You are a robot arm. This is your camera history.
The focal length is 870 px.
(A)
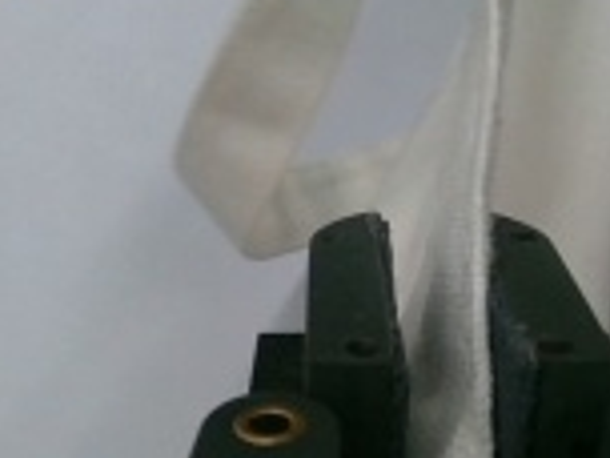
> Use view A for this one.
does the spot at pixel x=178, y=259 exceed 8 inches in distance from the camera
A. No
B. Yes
B.
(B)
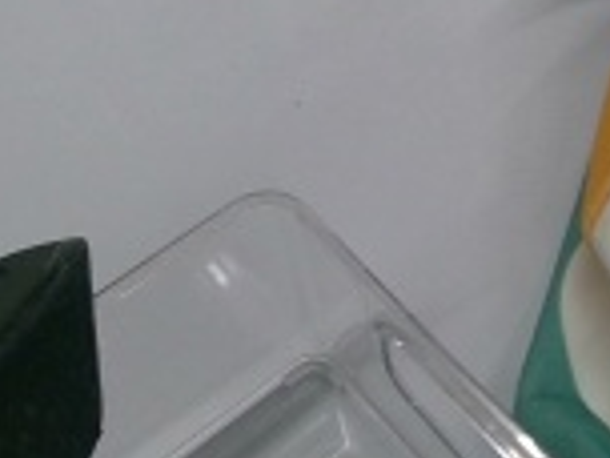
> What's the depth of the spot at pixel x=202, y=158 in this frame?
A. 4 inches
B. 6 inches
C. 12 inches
C.
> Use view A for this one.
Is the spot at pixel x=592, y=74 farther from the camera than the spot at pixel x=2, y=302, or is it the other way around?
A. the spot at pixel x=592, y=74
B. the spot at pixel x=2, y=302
B.
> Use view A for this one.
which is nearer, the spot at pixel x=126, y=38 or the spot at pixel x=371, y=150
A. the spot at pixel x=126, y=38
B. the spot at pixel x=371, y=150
B.
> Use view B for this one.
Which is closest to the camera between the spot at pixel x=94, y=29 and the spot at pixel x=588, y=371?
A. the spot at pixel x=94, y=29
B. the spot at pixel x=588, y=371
B.
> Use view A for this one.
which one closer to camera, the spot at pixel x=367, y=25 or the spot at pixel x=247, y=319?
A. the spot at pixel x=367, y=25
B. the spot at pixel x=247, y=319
B.
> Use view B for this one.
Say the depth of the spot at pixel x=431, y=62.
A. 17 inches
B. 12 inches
B.
